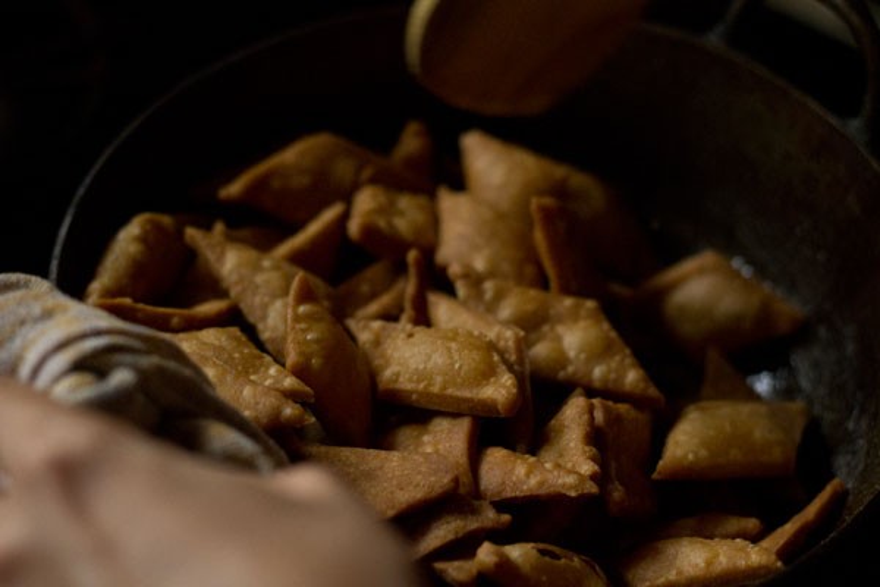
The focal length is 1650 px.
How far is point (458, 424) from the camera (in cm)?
42.1
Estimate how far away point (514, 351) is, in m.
0.433
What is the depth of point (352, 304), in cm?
46.6
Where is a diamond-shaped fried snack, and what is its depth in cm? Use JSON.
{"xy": [314, 178], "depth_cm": 48.7}
